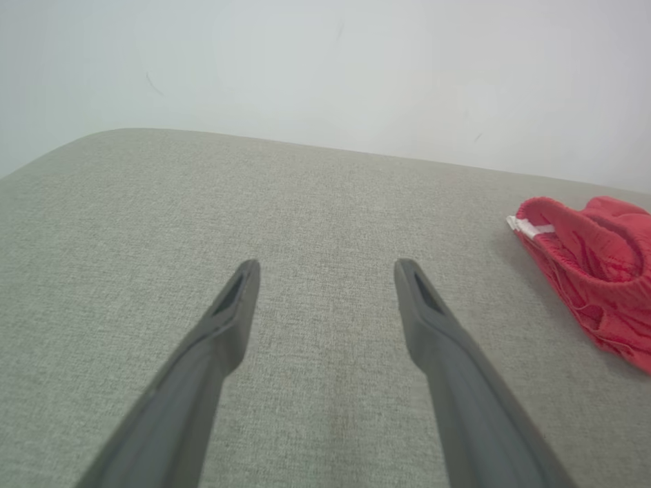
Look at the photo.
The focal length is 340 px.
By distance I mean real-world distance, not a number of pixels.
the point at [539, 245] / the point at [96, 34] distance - 28.9 inches
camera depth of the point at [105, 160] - 14.4 inches
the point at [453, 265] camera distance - 10.3 inches
